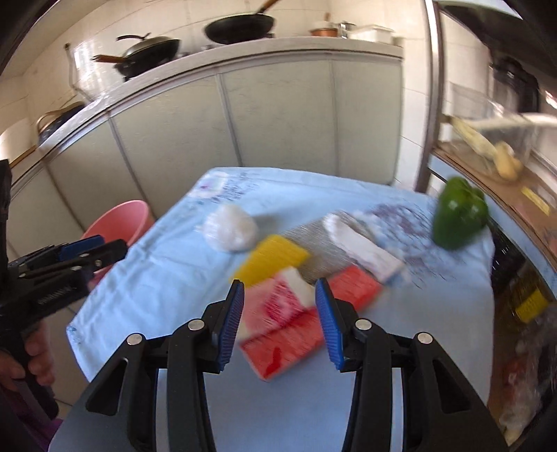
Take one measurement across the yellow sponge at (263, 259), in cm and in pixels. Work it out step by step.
Actual size ≈ 7.4 cm
Edge pixels: (235, 272), (298, 245)
Apparent size = √((298 - 235)² + (272 - 245)²) = 69 px
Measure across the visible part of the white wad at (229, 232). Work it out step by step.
Actual size ≈ 6.0 cm
Edge pixels: (215, 249), (247, 213)
Apparent size = √((247 - 215)² + (249 - 213)²) = 48 px
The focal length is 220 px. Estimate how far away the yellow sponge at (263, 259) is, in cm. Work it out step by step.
Depth = focal length × actual size / apparent size = 220 × 7.4 / 69 = 23.6 cm
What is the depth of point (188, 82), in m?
0.508
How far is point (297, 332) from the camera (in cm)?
16.2
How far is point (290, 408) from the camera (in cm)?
13.2
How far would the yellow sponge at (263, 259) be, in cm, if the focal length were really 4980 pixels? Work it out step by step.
Depth = focal length × actual size / apparent size = 4980 × 7.4 / 69 = 534.1 cm
